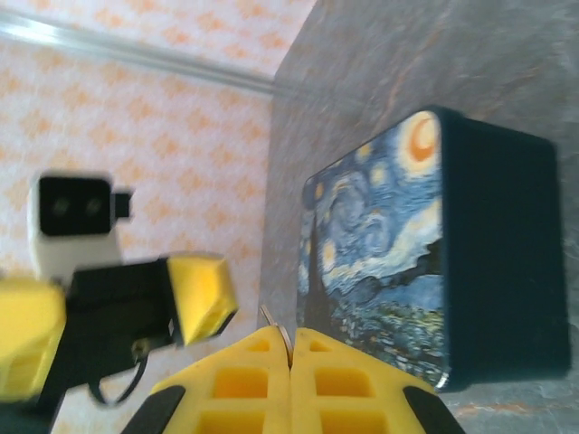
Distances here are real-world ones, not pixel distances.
The distance of the point at (134,229) from the point at (199,114) is about 29 centimetres.
Straight-line distance, the point at (214,272) to the point at (360,309): 9 centimetres.
From the lens, the point at (488,310) is about 15 centimetres away.
The depth of the point at (285,215) is 61 centimetres.
The range from the camera to the point at (134,229) is 73 centimetres.
The camera's distance to the point at (199,114) is greater than its distance to the point at (412,287) by 64 centimetres.
